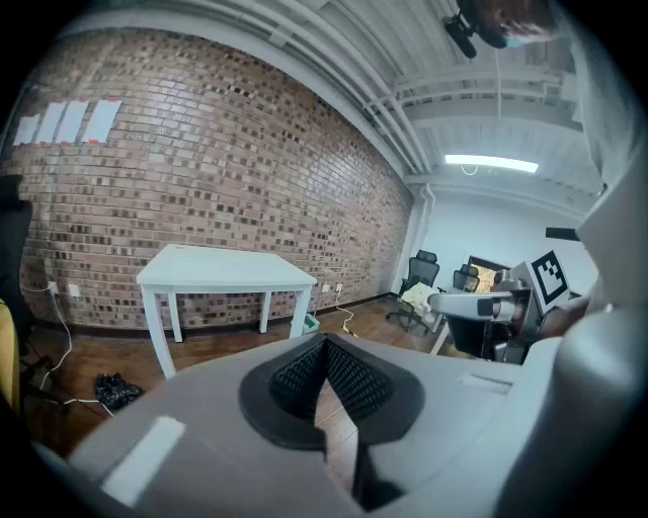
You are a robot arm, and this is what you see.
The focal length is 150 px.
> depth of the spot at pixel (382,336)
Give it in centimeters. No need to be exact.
165 centimeters.
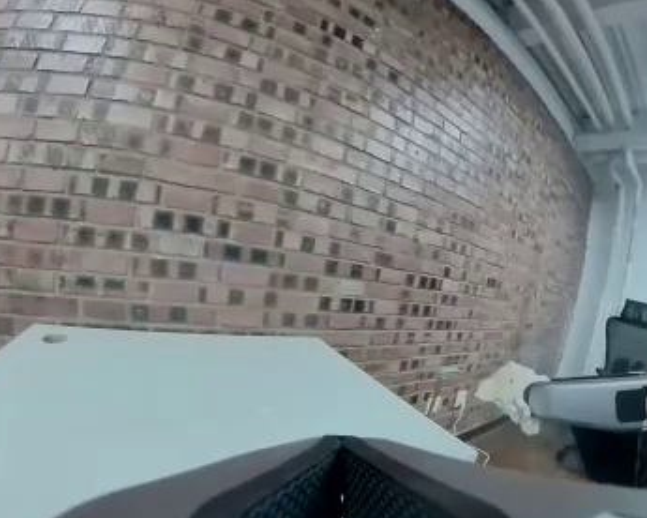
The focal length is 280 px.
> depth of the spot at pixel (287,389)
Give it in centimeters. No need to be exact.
51 centimeters.
